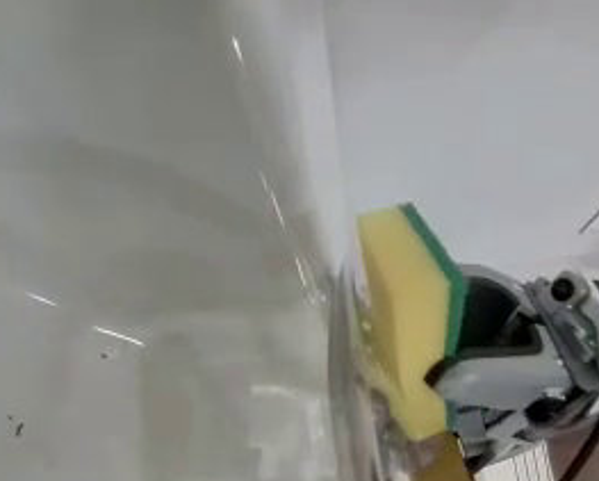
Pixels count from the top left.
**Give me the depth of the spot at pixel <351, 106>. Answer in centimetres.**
Its depth is about 23.2 centimetres.

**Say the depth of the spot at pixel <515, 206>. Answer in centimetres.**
I'd estimate 34.0 centimetres.

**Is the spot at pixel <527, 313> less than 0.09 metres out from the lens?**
No.

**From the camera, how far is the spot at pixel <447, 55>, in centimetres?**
The depth is 20.3 centimetres.

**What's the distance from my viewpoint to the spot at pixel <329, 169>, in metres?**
The depth is 0.264 metres.

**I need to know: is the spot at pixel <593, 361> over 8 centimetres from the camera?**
Yes.

